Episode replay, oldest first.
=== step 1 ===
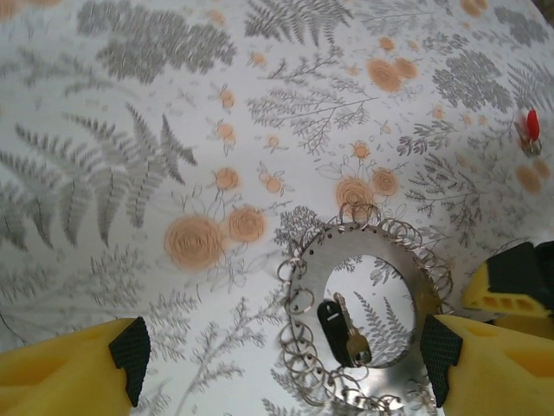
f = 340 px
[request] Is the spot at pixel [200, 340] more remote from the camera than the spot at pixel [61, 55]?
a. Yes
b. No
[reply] b
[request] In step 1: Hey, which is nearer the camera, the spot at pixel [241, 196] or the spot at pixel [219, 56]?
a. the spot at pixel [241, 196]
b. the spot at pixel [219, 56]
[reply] a
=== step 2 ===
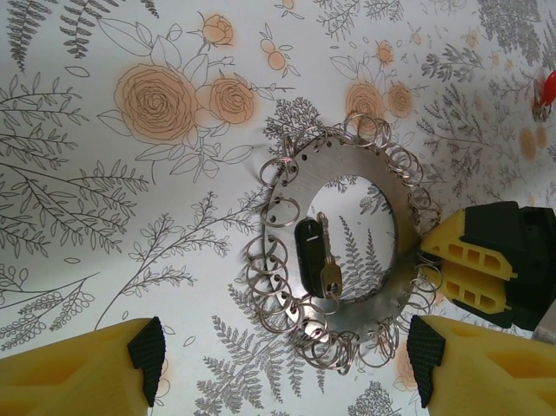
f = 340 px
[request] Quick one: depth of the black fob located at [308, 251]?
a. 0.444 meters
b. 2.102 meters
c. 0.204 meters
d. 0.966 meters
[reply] c
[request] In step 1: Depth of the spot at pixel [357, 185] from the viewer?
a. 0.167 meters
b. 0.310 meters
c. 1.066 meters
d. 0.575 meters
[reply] b
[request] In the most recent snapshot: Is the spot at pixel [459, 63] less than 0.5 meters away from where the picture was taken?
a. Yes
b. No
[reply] a
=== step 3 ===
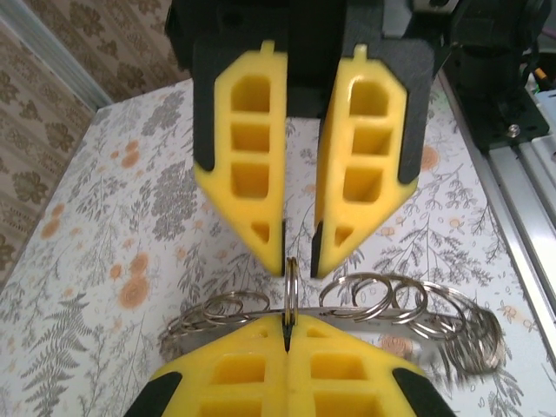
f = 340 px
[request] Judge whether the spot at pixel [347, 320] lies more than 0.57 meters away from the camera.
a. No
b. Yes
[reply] a
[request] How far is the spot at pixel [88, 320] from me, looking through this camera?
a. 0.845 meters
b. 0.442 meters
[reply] b
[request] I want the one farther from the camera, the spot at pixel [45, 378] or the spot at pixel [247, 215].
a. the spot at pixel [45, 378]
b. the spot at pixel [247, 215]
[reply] a
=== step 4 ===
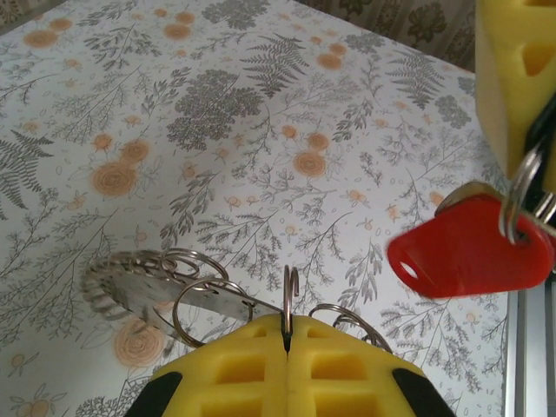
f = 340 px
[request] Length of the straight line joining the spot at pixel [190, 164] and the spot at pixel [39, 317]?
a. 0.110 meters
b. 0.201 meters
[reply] b
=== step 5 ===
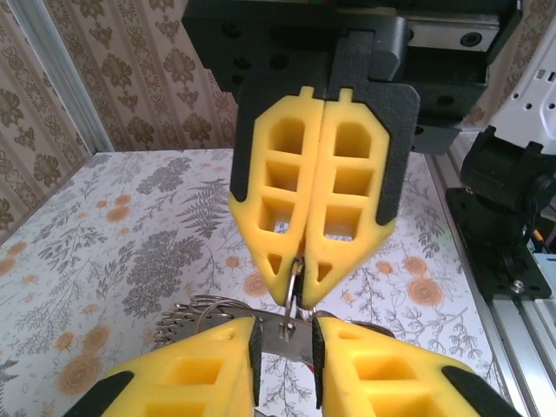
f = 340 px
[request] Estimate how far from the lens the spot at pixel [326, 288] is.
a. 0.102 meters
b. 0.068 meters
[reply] a
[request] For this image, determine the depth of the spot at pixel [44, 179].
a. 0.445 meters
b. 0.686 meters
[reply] b
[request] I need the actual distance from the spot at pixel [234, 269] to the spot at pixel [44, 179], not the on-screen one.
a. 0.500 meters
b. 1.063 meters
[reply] a
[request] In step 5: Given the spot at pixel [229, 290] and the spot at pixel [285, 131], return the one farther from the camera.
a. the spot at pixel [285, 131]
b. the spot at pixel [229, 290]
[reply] b
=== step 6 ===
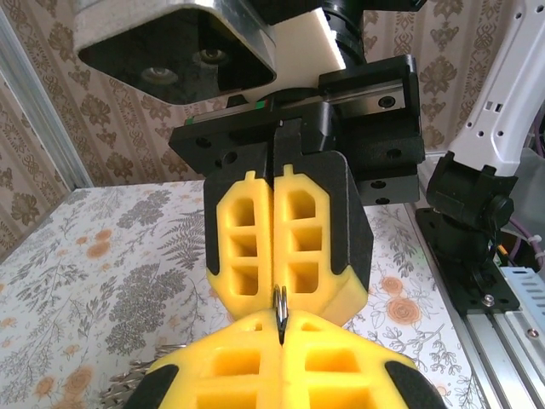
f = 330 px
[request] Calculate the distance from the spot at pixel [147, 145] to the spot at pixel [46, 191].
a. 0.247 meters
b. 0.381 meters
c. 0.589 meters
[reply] a
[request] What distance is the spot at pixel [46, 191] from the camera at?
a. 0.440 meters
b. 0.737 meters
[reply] b
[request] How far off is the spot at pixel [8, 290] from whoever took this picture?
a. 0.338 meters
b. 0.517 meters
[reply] b
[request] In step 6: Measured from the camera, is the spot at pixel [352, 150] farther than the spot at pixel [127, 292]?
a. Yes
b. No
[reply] b
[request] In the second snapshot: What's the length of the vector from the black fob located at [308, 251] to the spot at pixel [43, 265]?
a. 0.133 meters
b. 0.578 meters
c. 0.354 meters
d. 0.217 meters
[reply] a
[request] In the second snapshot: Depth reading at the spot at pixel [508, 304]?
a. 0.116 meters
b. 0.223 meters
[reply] b
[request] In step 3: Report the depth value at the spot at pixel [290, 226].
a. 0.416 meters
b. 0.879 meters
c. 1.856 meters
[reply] a
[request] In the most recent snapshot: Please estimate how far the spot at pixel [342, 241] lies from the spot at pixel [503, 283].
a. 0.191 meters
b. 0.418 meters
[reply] b
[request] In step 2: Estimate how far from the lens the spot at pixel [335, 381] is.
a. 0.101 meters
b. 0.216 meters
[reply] b
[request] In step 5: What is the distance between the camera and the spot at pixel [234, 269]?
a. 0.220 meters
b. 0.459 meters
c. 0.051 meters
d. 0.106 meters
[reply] b
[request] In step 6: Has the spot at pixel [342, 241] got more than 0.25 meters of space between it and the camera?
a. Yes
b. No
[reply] b
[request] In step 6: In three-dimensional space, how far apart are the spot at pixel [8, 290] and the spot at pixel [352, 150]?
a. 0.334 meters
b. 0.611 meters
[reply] b
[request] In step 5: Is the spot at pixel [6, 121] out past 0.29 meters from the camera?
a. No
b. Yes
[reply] b
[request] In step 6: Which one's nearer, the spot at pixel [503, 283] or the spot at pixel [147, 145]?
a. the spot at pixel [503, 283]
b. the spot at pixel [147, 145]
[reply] a
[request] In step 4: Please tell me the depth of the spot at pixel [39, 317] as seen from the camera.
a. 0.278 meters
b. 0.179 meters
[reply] a
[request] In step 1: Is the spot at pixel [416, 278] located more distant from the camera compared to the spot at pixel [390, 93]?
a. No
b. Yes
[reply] a
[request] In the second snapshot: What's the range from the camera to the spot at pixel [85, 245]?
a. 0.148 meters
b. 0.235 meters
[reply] a
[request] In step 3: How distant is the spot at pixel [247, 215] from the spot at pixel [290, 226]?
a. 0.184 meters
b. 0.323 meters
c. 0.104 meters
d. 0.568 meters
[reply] b
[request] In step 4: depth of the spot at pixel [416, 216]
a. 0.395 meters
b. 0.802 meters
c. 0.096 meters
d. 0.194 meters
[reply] a
